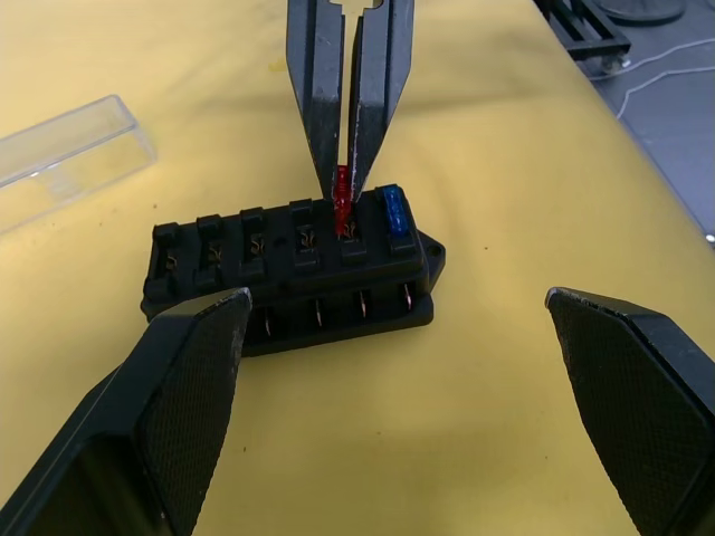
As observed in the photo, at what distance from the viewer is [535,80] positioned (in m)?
0.230

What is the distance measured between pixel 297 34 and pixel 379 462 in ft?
0.407

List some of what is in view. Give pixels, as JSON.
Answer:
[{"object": "clear cover", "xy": [69, 154]}]

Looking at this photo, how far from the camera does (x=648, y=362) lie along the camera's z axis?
0.067 metres

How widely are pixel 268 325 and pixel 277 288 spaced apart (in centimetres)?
1.6

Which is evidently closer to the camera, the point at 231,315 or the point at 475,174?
the point at 231,315

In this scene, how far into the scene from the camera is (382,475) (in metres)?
0.126

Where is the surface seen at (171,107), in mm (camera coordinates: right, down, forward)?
(-100, -85, 233)

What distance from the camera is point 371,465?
12.8cm

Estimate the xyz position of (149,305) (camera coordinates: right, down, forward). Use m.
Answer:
(-0.064, 0.012, 0.134)

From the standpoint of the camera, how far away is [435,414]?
13.5cm

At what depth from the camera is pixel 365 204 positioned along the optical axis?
0.151m

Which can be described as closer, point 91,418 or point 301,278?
point 91,418

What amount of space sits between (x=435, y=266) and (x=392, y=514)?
8.0cm

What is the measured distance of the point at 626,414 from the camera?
0.071m

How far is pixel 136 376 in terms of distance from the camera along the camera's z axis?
62 millimetres

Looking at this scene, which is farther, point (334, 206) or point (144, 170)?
point (144, 170)

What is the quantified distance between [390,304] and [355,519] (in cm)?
6.5
